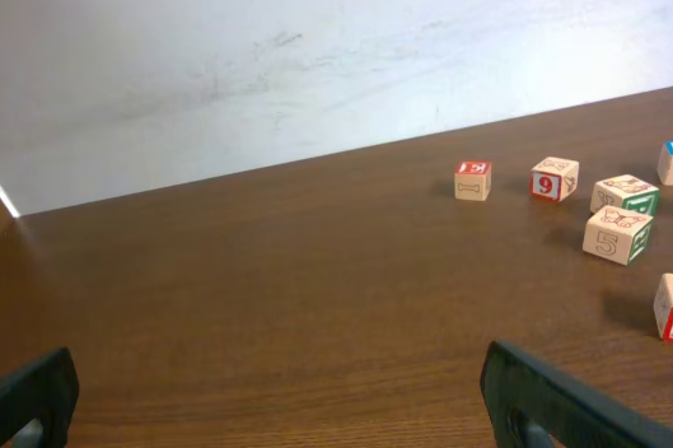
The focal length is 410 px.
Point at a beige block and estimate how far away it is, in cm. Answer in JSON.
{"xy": [618, 227], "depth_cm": 30.2}
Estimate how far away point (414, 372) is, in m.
0.273
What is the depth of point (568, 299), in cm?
29.2
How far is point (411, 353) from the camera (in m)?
0.286
